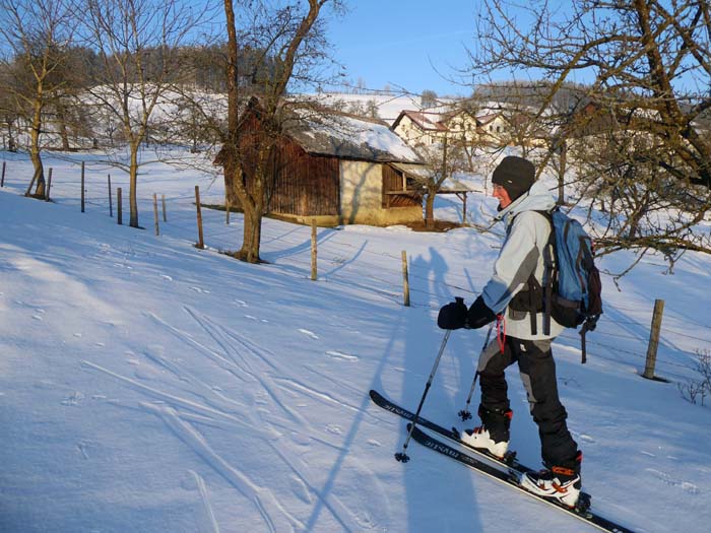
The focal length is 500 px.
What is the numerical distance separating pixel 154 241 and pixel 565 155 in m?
11.9

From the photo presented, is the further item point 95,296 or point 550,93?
point 95,296

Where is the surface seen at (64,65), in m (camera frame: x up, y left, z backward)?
(8.50, 12.29, -21.00)

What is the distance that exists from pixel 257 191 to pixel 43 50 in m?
14.1

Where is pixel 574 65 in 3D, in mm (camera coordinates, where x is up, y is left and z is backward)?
(1938, -2109, -4789)

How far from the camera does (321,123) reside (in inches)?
584

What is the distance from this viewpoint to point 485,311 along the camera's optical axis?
323 cm

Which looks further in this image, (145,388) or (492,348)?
(145,388)

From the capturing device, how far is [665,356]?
10.3 meters

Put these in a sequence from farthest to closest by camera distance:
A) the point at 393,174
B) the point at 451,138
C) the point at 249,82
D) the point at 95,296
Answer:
the point at 393,174 > the point at 249,82 > the point at 95,296 > the point at 451,138

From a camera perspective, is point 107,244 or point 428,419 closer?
point 428,419

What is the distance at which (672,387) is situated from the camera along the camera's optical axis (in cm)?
698

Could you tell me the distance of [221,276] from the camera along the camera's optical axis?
9.62 m

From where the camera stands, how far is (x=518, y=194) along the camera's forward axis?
3.24 metres

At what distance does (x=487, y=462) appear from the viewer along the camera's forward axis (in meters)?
3.61

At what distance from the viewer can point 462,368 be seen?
5.97 m

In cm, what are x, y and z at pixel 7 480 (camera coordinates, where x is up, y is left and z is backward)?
(-123, 199, -285)

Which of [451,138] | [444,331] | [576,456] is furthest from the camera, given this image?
[444,331]

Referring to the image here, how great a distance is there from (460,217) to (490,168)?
30.0m

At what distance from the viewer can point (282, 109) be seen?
14188mm

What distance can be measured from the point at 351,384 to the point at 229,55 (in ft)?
39.6

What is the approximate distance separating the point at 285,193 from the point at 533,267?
2453 cm

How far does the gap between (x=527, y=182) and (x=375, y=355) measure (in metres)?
3.26
